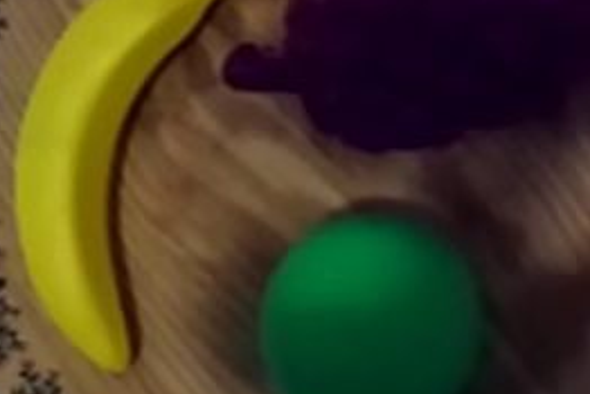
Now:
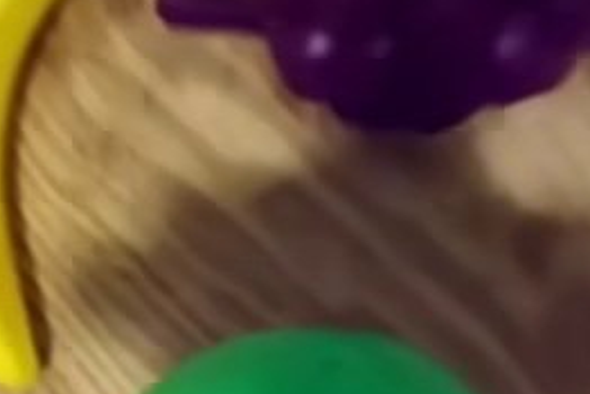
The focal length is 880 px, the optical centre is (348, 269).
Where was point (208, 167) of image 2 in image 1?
[263, 197]
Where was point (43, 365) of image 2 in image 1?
[134, 357]
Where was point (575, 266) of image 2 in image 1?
[538, 258]
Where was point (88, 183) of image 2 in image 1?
[173, 213]
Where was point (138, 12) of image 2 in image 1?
[210, 86]
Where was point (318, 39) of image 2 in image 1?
[331, 93]
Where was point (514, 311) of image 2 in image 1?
[494, 296]
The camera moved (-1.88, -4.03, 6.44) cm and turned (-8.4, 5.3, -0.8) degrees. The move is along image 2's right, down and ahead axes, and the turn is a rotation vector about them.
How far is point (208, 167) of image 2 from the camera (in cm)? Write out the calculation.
In image 1: (263, 197)
Lens distortion: small
Without the rotation = (263, 197) rotated by (8.4, -5.3, 0.8) degrees = (179, 61)
Disparity in y = 61 - 167 = -106 px
Pixels from centre = 61 - 269 = -208 px
Depth = (focal length * move down - pixels from centre * move ahead) / disparity = (880 * (-4.03) - (-208) * 6.44) / (-106) = (-3546.4 - (-1339.52)) / (-106) = -2206.88 / (-106) = 20.8 cm
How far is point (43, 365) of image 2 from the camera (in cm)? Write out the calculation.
In image 1: (134, 357)
Lens distortion: too large to triangulate
Depth: about 23.3 cm
